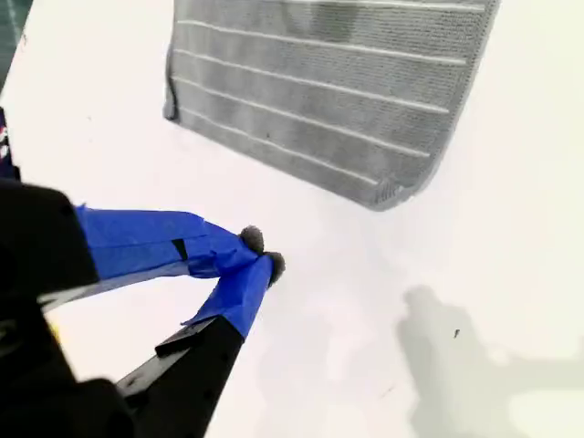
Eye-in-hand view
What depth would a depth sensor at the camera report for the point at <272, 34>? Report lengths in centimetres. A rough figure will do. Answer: Approx. 28 cm.
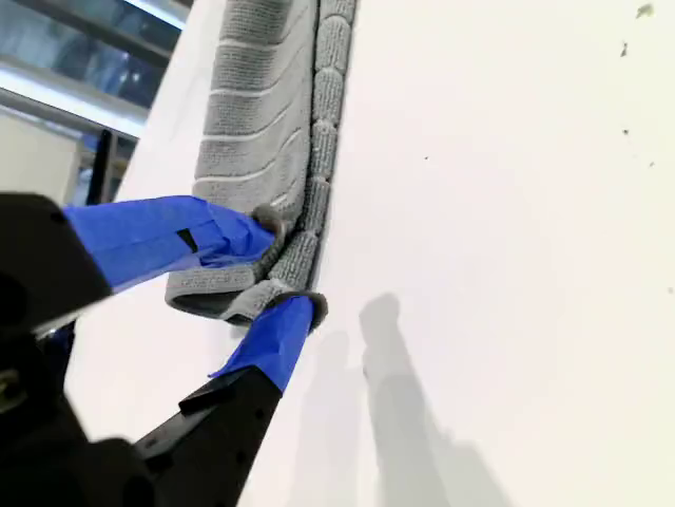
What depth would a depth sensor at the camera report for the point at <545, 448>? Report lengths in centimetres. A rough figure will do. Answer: Approx. 10 cm.
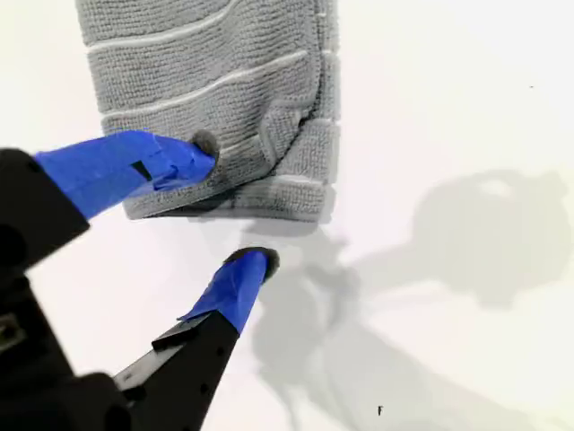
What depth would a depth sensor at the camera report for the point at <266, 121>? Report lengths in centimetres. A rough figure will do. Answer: Approx. 16 cm.
